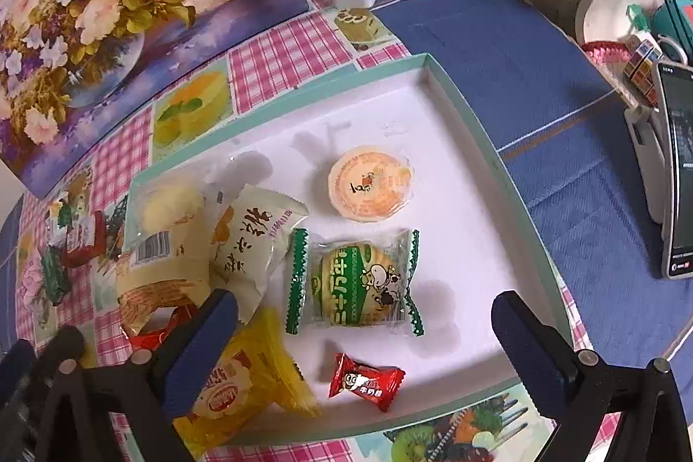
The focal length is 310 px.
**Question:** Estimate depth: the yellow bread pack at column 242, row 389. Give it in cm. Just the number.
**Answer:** 13.5

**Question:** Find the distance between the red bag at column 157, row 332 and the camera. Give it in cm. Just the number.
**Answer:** 17.2

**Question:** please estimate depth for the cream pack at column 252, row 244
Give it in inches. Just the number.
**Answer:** 7.7

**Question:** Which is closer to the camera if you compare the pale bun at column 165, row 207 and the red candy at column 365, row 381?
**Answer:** red candy

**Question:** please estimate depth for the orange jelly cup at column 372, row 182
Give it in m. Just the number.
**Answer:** 0.175

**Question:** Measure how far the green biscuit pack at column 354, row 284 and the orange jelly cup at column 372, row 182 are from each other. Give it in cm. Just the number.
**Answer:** 5.9

